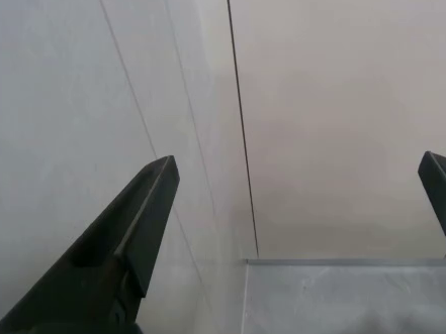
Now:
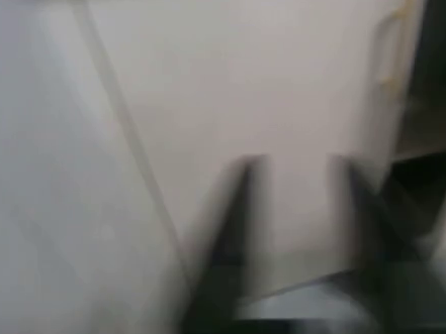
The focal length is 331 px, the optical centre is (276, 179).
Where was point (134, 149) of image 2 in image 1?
[230, 59]
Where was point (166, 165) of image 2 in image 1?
[258, 85]
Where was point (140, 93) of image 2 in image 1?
out of view
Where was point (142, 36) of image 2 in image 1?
out of view
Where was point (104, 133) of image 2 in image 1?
[206, 30]
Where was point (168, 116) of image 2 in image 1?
[273, 26]
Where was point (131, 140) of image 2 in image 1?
[230, 48]
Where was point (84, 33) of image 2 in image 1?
out of view
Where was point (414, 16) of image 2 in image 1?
out of view
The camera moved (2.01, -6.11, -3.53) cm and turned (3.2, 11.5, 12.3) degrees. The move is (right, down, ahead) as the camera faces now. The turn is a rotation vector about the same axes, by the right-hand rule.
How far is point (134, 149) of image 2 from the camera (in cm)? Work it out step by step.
In image 1: (230, 59)
Lens distortion: small
Without the rotation = (230, 59) rotated by (-3.2, -11.5, -12.3) degrees = (137, 93)
Disparity in y = 93 - 149 = -56 px
Pixels from centre = 93 - 179 = -86 px
Depth = (focal length · move down - pixels from centre · move ahead) / disparity = (331 · (-6.11) - (-86) · (-3.53)) / (-56) = (-2022.41 - 303.58) / (-56) = -2325.99 / (-56) = 41.5 cm
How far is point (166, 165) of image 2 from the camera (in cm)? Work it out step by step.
In image 1: (258, 85)
Lens distortion: small
Without the rotation = (258, 85) rotated by (-3.2, -11.5, -12.3) degrees = (173, 115)
Disparity in y = 115 - 165 = -50 px
Pixels from centre = 115 - 179 = -64 px
Depth = (focal length · move down - pixels from centre · move ahead) / disparity = (331 · (-6.11) - (-64) · (-3.53)) / (-50) = (-2022.41 - 225.92) / (-50) = -2248.33 / (-50) = 45.0 cm
